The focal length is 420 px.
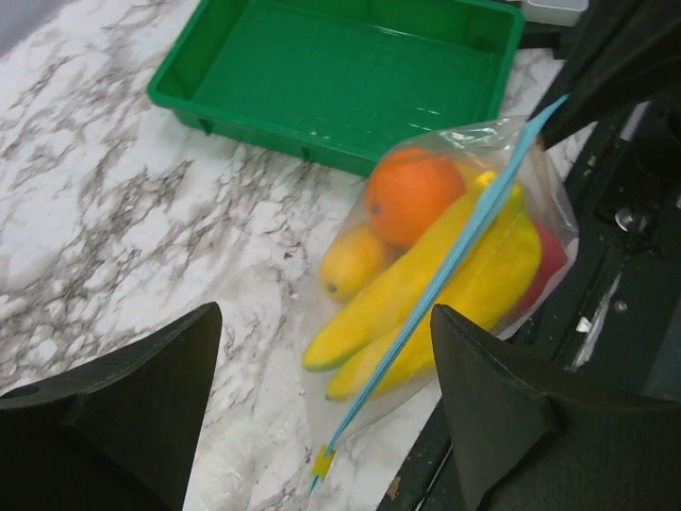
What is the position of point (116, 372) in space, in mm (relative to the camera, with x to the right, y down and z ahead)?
(-47, 23, 86)

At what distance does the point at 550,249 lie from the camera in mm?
239

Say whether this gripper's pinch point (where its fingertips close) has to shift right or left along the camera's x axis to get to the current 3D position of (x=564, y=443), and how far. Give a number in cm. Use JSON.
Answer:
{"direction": "right", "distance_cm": 3.9}

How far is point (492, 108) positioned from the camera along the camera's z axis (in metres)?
0.428

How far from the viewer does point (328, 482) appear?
37.8 centimetres

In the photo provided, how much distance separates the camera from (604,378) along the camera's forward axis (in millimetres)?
397

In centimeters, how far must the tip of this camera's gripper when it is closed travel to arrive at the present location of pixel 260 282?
30.4

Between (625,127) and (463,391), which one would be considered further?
(625,127)

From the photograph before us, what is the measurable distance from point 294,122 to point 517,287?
1.189 feet

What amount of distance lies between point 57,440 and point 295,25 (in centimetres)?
59.9

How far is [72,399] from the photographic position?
6.8 cm

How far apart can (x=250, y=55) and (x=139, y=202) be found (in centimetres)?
23.8

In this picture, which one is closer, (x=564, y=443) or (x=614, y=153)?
(x=564, y=443)

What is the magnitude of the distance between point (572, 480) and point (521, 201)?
18.1 centimetres

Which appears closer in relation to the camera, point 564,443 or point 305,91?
point 564,443

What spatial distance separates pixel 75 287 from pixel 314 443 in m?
0.305

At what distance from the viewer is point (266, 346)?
42.0 cm

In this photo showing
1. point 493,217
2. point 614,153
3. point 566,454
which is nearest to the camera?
point 566,454

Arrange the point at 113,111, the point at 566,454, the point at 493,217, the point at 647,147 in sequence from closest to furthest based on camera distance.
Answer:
the point at 566,454 → the point at 493,217 → the point at 647,147 → the point at 113,111

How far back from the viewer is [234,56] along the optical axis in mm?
541

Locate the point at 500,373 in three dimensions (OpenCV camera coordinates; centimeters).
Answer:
(3.2, 2.3, 8.5)

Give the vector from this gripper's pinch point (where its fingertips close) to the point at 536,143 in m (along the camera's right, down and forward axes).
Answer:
(0.104, -0.078, 0.059)

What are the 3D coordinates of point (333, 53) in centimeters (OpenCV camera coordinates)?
(-1.3, -26.7, 53.6)

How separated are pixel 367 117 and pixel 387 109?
0.090ft

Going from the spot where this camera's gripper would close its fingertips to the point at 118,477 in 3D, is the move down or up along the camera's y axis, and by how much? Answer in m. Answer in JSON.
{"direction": "down", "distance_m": 0.024}

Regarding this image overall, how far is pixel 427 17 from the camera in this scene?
511 mm

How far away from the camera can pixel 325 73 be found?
525 millimetres
